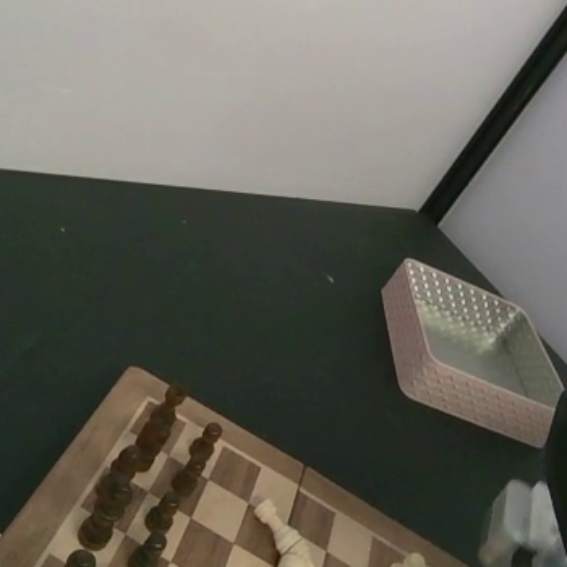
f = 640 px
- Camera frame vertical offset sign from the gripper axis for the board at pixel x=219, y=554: down
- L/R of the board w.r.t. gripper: left
